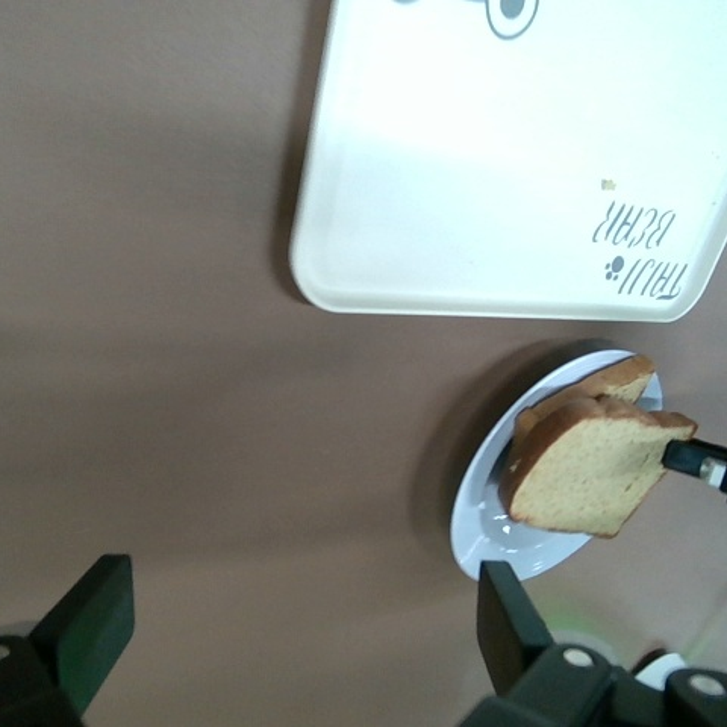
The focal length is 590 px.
The forward offset of the round white plate seen at (485,533) from the gripper's fingertips along the tool axis is 11.9 in.
Measured sideways from the fingers, the position of the round white plate seen at (485,533) is 4.9 in right.
